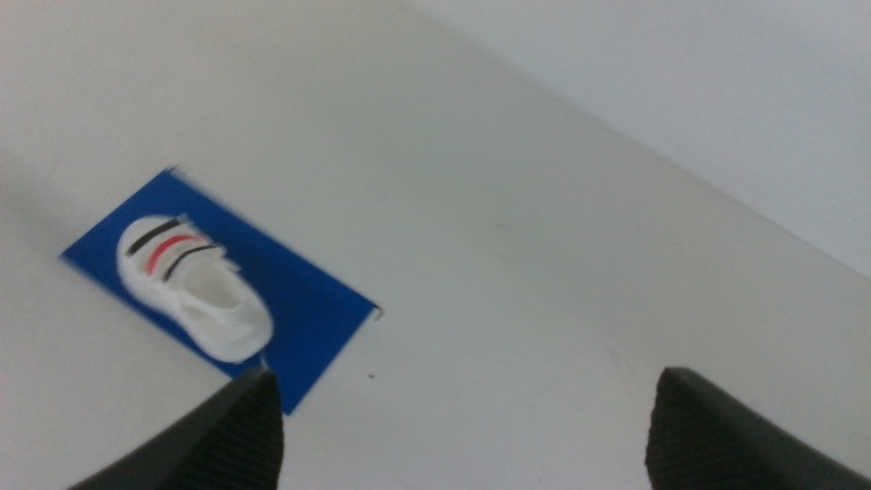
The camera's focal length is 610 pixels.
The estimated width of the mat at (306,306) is 102 mm.
